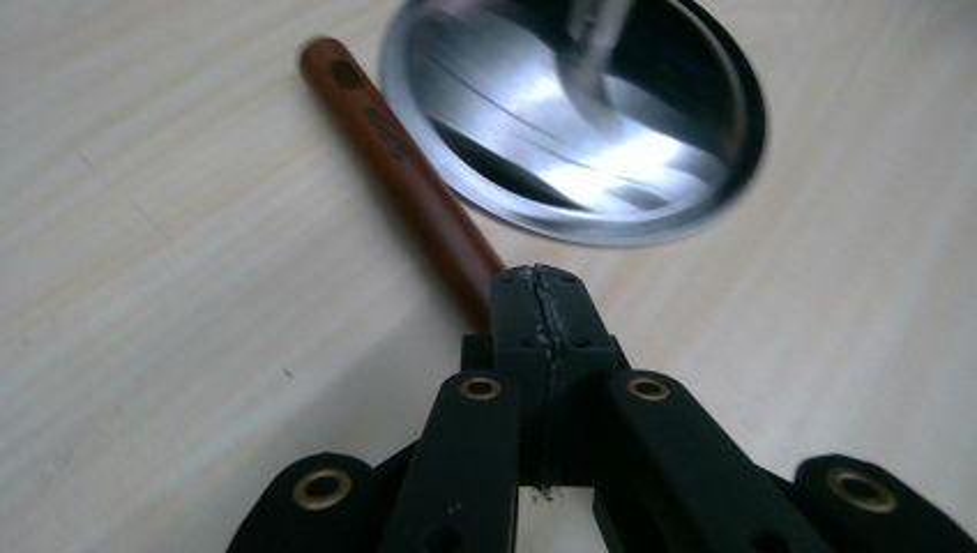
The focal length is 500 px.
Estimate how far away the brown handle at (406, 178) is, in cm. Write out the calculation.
True span ~ 1.6 cm
Edges: (385, 193), (429, 164)
Span in the image = sqrt((429 - 385)**2 + (193 - 164)**2) = 53 px
Distance = focal length * true span / span in the image = 500 * 1.6 / 53 = 15.1 cm
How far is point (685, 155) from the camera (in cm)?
17.9
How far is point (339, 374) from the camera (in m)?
0.136
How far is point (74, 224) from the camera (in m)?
0.145
